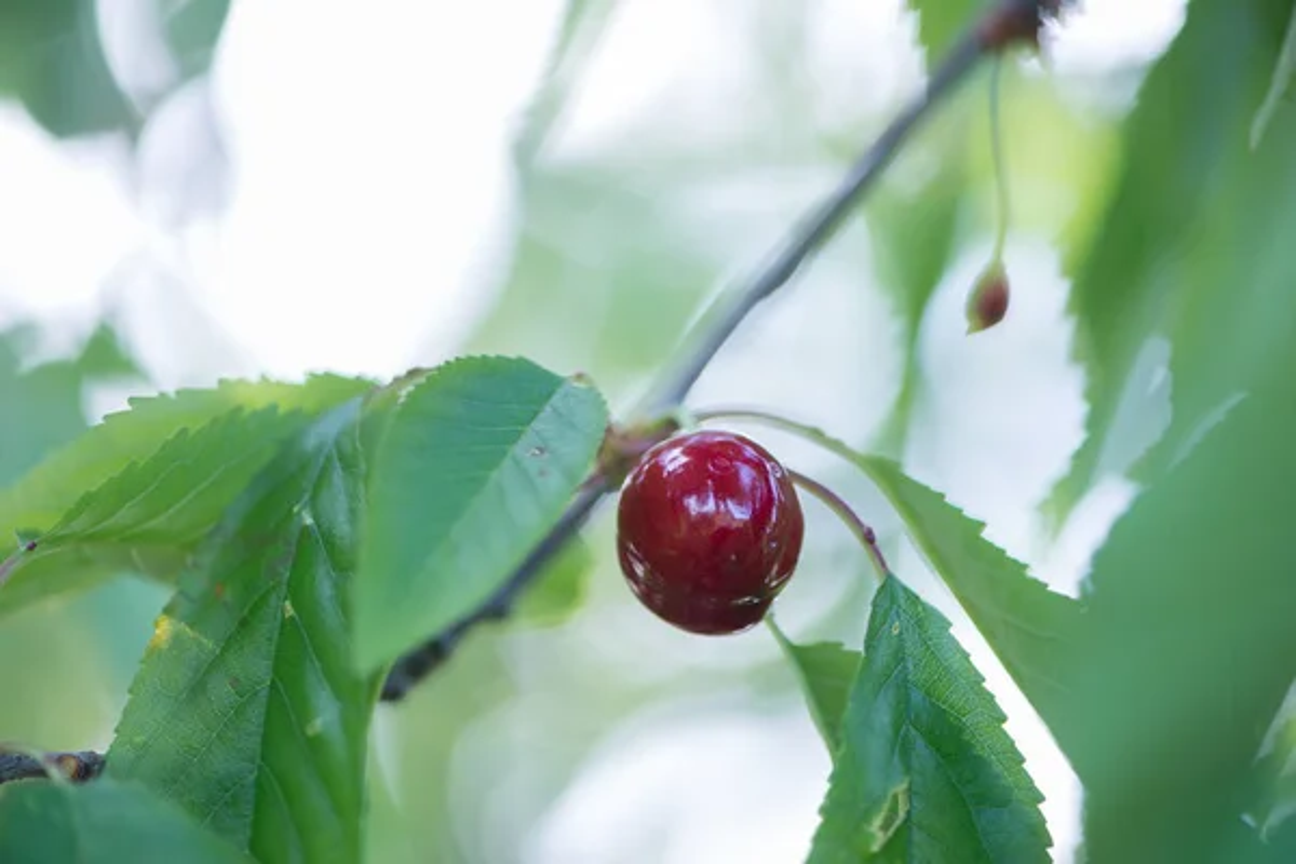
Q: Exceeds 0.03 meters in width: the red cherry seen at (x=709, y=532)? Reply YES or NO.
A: NO.
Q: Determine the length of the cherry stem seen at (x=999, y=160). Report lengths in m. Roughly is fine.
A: 0.03 meters.
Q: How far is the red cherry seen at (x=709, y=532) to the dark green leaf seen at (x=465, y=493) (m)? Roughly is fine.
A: 0.05 meters.
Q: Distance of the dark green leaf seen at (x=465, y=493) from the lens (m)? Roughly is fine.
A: 0.21 meters.
